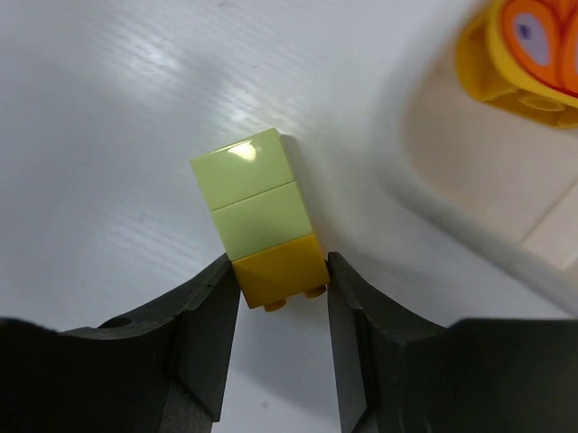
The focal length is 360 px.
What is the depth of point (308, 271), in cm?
12.9
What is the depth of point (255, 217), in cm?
12.5
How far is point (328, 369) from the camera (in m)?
0.166
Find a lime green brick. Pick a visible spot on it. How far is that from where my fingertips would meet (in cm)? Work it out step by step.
Where the fingertips would meet: pixel (283, 259), depth ~ 14.9 cm
Lime green brick: pixel (272, 218), depth ~ 12.5 cm
Ahead = object depth - fingertip depth = 12.5 - 14.9 = -2.4 cm
Right of the fingertips ~ -0.3 cm
Down from the fingertips ~ -1.7 cm
Total distance = sqrt(ahead**2 + right**2 + down**2) = sqrt((-2.4)**2 + (-0.3)**2 + (-1.7)**2) = 3.0 cm
